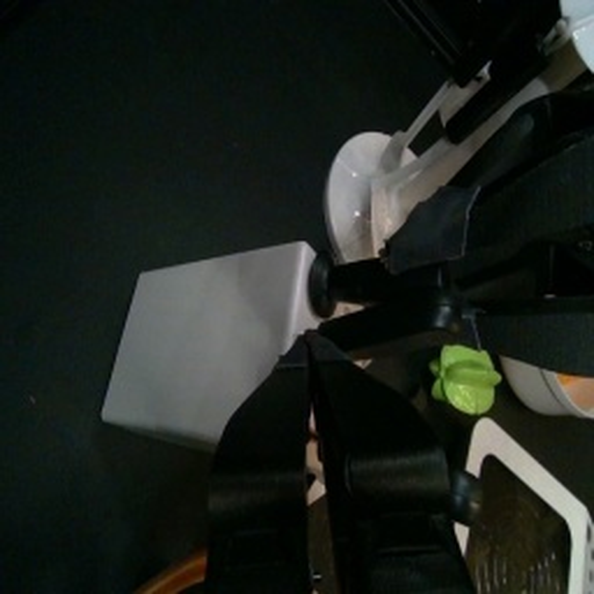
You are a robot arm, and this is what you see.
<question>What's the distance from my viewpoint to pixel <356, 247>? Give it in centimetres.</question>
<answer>33 centimetres or so.</answer>
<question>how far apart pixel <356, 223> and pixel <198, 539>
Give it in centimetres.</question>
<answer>The distance is about 23 centimetres.</answer>
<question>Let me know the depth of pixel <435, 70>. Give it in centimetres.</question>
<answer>Roughly 44 centimetres.</answer>
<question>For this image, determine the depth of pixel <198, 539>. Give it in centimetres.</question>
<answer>Approximately 24 centimetres.</answer>
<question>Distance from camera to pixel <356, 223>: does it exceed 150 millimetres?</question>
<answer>Yep</answer>
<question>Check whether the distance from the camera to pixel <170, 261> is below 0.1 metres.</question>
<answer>Nope</answer>
